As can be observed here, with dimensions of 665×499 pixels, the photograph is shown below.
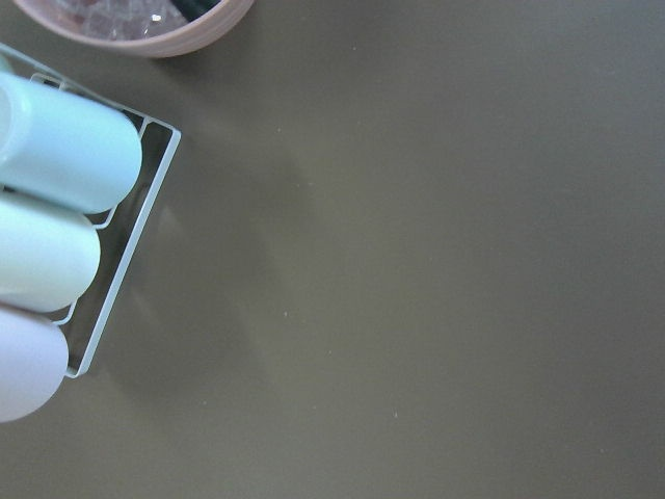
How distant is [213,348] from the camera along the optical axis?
1.336ft

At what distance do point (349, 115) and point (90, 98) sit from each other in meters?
0.221

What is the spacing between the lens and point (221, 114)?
40.3cm

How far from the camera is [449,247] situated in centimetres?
39.5

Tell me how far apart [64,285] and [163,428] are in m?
0.165

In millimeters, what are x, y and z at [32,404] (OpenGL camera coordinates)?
(-197, -100, -315)

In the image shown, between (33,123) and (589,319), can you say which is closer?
(33,123)

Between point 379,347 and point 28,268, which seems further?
point 379,347

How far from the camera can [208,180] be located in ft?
1.329

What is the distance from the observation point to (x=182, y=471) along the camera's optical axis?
16.17 inches

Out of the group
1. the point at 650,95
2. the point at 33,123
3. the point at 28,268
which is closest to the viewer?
the point at 33,123

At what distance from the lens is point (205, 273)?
0.407 m

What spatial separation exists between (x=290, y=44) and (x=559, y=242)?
27.3 centimetres

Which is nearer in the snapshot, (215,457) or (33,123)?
(33,123)

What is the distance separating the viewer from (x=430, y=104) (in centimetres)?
39.3

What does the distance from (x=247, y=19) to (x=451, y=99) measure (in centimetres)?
18.1

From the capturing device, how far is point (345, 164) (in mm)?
398

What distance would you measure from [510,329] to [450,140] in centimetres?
16.1

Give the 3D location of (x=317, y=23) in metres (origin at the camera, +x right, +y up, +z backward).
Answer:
(-0.013, 0.188, -0.398)

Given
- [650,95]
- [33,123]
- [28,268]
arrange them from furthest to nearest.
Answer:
[650,95], [28,268], [33,123]

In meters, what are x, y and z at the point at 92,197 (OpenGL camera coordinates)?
(-0.152, 0.035, -0.305)

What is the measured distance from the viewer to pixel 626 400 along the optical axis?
38.8 cm

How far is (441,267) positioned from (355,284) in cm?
7.1
